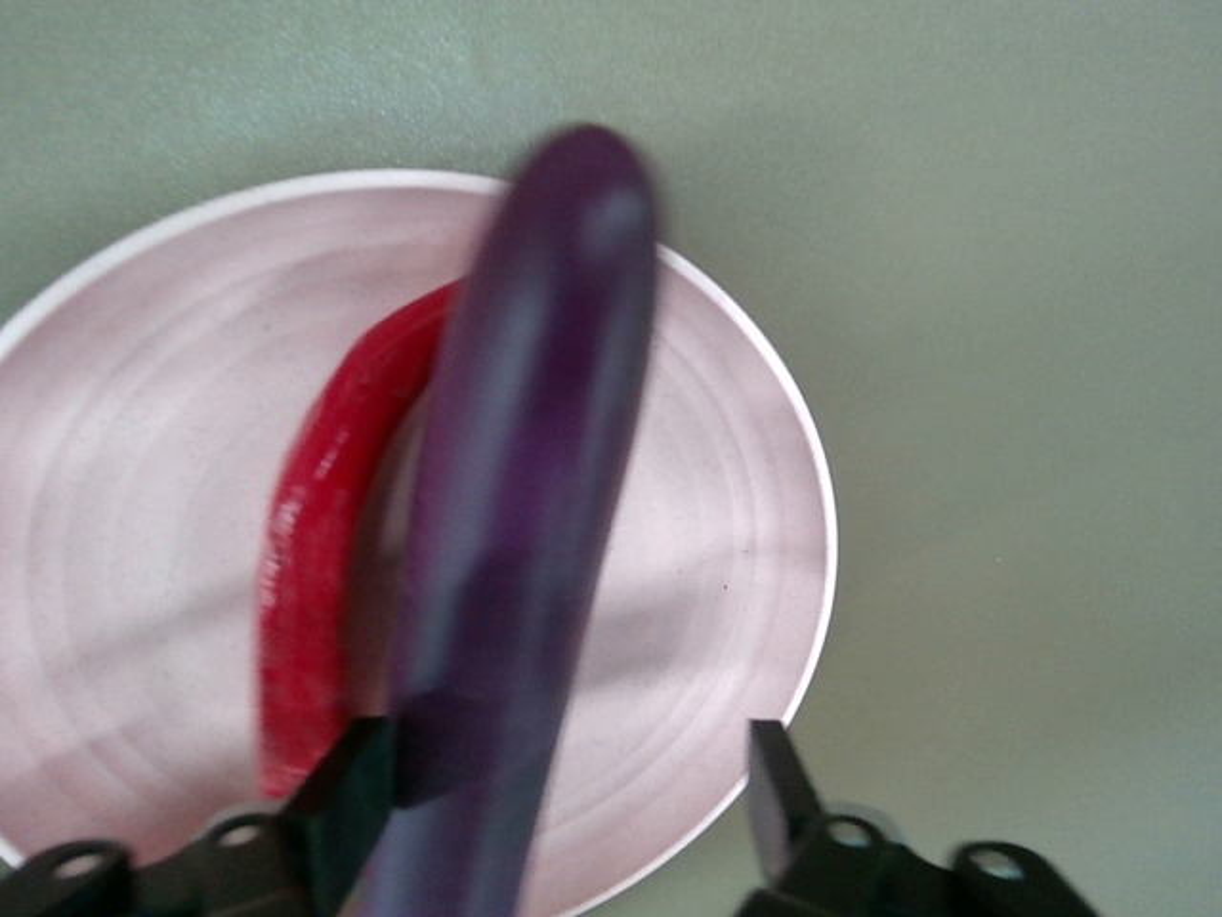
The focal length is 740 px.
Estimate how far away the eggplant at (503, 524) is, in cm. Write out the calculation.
Physical span ≈ 4.1 cm
Edge pixels: (413, 506), (604, 546)
Span in pixels = sqrt((604 - 413)^2 + (546 - 506)^2) = 195 px
Distance = focal length * physical span / span in pixels = 740 * 4.1 / 195 = 15.6 cm
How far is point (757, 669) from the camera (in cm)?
20.0
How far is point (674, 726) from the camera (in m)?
0.206
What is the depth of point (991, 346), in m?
0.212
